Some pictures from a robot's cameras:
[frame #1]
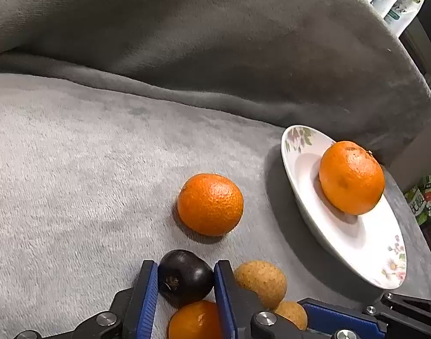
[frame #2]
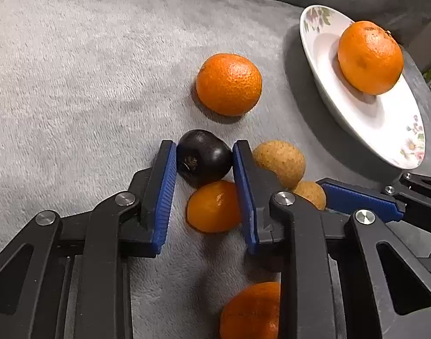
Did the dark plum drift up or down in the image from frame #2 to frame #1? down
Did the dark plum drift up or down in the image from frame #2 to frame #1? down
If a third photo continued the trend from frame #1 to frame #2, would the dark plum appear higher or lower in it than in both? higher
